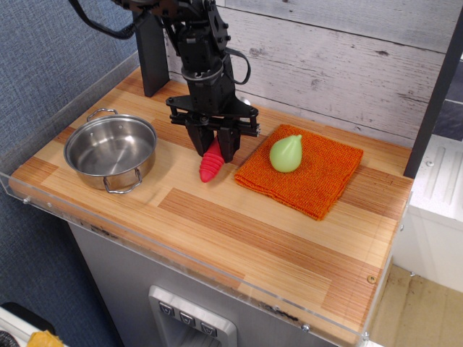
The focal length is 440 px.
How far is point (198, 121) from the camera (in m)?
0.459
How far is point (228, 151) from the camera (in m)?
0.461
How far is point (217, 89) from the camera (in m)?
0.420
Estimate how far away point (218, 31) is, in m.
0.385
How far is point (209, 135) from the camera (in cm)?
48.5
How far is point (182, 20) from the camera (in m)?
0.361
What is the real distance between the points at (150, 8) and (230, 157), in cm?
18.4
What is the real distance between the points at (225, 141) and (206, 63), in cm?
8.8
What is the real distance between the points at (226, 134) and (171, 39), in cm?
10.7
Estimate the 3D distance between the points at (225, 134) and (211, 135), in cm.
5.0
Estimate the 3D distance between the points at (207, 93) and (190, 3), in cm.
10.6
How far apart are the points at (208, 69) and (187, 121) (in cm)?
7.4
